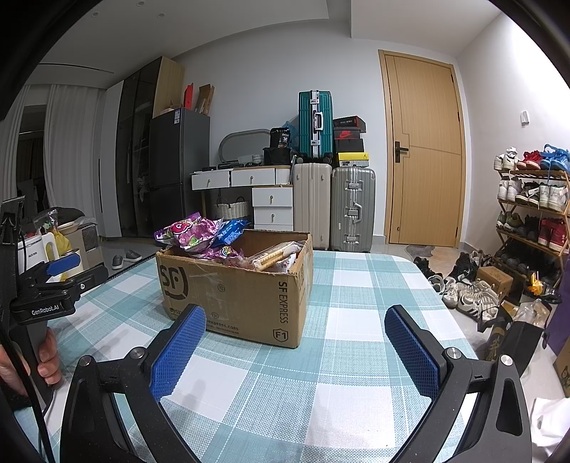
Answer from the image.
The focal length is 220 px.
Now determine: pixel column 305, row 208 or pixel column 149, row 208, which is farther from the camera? pixel column 149, row 208
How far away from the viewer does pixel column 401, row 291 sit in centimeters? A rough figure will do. 39 cm
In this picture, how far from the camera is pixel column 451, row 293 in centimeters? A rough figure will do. 110 cm
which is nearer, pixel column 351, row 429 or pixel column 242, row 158 pixel column 351, row 429
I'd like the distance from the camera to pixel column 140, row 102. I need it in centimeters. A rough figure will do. 191 cm
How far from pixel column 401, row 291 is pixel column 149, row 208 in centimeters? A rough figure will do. 289 cm
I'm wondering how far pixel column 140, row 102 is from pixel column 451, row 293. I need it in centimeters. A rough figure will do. 390 cm
